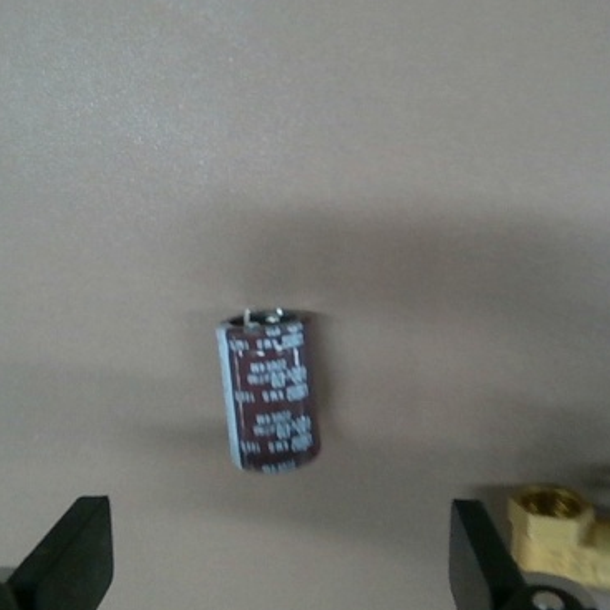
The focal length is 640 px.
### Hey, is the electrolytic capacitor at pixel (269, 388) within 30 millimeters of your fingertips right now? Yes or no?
no

